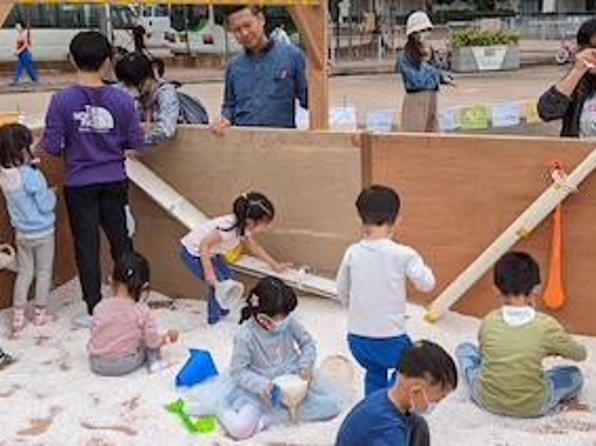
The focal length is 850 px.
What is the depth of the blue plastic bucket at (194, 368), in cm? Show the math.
Edges: (176, 374), (218, 374)
True size ≈ 21.2 cm
Size in pixels = 218 − 176 = 42 px
Distance = focal length × true size ÷ size in pixels = 850 × 21.2 ÷ 42 = 429.0 cm
